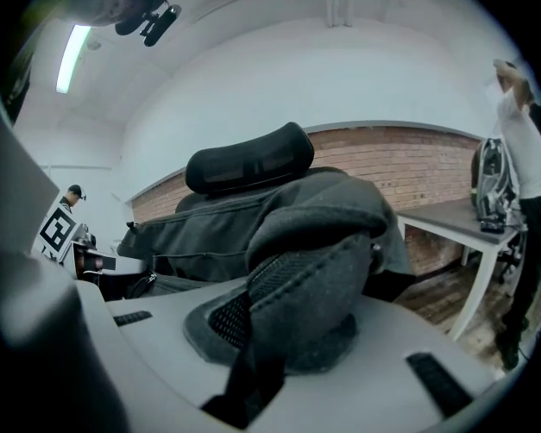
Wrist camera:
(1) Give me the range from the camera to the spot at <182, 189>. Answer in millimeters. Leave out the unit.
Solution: 1275
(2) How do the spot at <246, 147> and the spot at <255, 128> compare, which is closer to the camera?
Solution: spot at <246, 147>
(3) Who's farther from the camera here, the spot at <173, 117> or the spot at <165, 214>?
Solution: spot at <165, 214>
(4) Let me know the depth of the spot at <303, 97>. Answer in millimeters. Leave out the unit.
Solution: 715
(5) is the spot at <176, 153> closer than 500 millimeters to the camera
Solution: No
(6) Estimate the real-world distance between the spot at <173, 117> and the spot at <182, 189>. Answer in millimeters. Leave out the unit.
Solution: 844
